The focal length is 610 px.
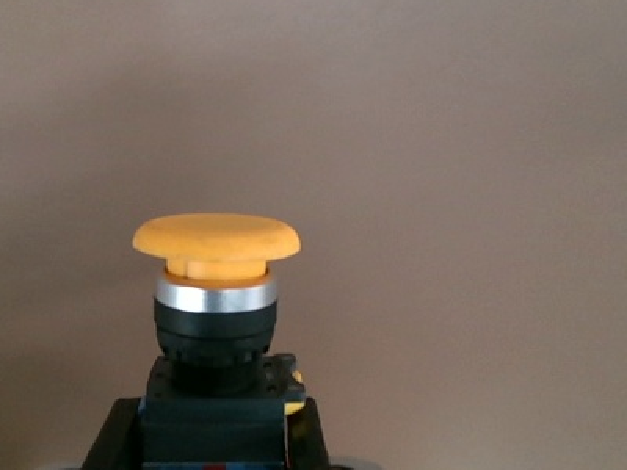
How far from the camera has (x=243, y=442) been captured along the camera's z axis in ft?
0.46

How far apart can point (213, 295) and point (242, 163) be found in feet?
1.06

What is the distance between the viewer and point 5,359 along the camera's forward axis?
479 millimetres

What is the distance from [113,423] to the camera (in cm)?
14.2

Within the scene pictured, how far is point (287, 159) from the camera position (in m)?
0.45

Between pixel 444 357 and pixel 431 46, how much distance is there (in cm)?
25.4

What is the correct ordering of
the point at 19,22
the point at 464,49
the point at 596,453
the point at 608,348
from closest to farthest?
the point at 19,22
the point at 464,49
the point at 608,348
the point at 596,453

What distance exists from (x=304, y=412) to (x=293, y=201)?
322mm

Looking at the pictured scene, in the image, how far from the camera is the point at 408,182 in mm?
469

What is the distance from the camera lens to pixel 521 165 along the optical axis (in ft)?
1.56

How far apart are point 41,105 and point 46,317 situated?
0.557 ft

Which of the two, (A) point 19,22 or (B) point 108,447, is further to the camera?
(A) point 19,22

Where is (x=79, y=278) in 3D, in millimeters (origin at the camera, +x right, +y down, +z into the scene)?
(-184, 34, 463)

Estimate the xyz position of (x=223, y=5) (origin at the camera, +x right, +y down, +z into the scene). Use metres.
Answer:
(-0.062, -0.159, 0.409)

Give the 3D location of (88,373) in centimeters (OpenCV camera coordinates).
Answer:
(-18.7, 11.5, 49.2)

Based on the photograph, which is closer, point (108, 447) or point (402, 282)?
point (108, 447)

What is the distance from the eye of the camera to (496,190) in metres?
0.48

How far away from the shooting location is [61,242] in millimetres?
452

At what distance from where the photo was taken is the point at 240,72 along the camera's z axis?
0.43m

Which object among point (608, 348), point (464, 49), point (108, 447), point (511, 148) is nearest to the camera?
point (108, 447)

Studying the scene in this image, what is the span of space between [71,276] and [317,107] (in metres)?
0.23

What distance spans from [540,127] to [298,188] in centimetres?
18.5

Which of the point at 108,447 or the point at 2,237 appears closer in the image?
the point at 108,447
